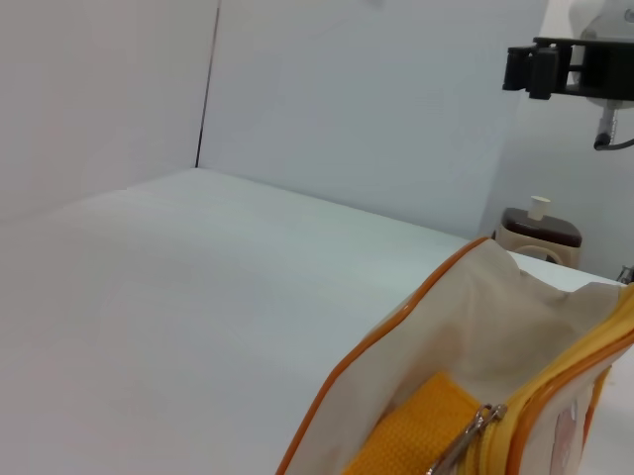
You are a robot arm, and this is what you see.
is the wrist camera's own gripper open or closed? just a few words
can't tell, fingers not in view
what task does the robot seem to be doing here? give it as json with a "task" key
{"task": "probably handling or packing a bag on a table, though the exact step isn't clear"}
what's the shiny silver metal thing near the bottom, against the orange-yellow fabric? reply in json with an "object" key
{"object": "zipper pull"}
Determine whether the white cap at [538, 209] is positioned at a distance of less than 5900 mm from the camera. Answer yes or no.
yes
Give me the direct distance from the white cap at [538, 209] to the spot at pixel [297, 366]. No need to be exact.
2186 mm
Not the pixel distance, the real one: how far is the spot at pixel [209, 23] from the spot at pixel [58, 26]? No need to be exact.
301 mm
